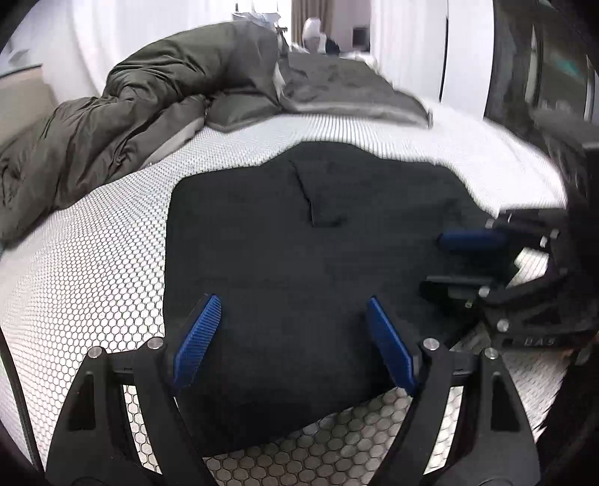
(1) At what distance from the camera does the spot at (271, 203) appear in cm?
Solution: 21.4 cm.
(2) Tell me how far into the scene the crumpled olive-grey duvet at (150, 112) sits, measured from the camera. (Unit: cm)
Solution: 42.6 cm.
(3) Is the spot at (289, 137) in excess of 70 cm from the lens?
Solution: No.
(4) Let me know the depth of the spot at (436, 290). (Unit: cm)
Solution: 13.1 cm.
